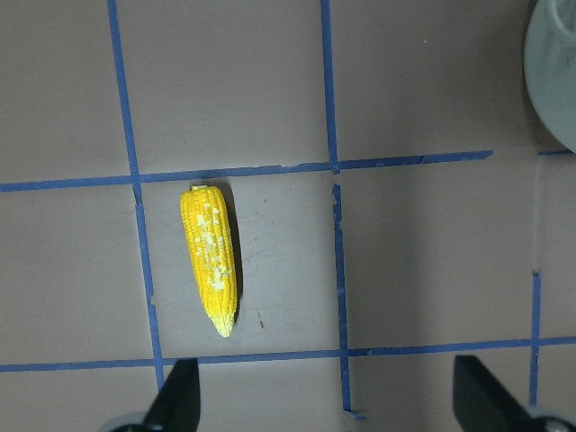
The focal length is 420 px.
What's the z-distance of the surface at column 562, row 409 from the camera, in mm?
Around 545mm
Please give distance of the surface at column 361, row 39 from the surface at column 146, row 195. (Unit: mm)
Around 304mm
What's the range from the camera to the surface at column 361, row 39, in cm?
Around 45.9cm
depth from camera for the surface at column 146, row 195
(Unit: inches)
Around 19.8in
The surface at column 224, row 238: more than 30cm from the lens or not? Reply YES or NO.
YES
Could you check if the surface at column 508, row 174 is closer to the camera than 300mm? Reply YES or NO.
NO
